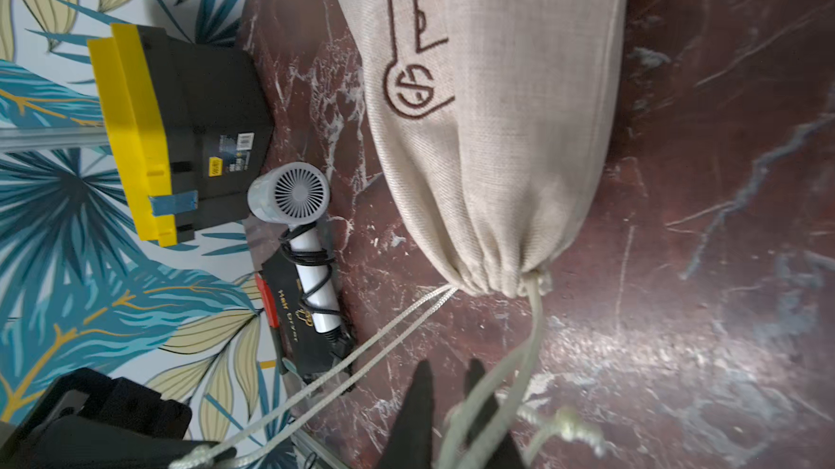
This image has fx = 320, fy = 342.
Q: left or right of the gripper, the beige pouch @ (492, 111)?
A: Pretty sure it's right.
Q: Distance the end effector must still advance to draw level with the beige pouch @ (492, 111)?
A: 4.4 centimeters forward.
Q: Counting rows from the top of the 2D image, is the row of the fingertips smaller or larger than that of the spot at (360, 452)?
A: The row number is smaller for the fingertips.
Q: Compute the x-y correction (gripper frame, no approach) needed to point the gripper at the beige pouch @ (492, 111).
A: Move 1.4 centimeters right and 6.3 centimeters up.
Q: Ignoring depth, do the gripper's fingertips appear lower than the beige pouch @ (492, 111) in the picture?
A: Yes.
